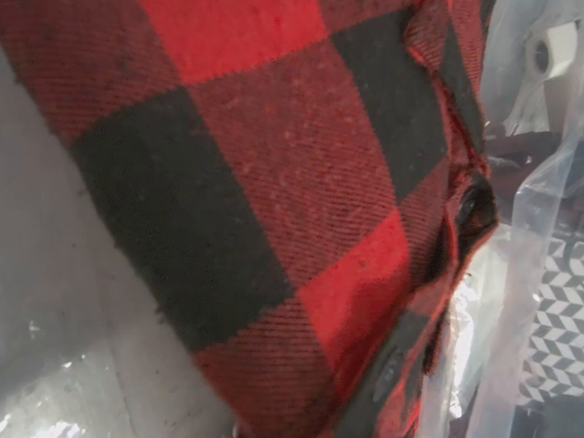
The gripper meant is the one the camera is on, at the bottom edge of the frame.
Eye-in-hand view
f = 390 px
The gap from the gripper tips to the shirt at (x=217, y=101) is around 7.5 centimetres.
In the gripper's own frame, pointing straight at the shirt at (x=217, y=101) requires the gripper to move up.
